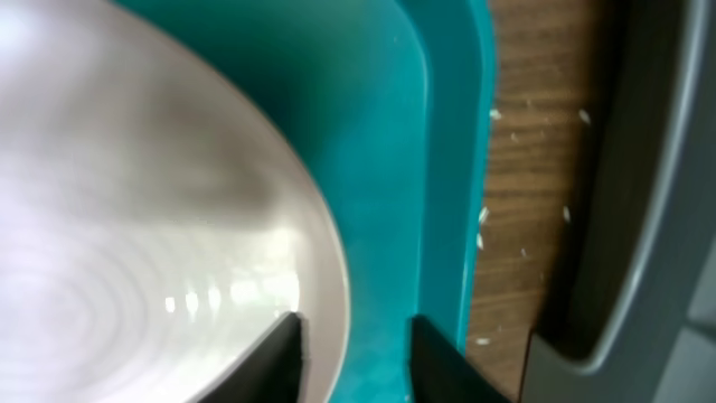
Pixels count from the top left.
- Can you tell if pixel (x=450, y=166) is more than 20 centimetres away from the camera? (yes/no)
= No.
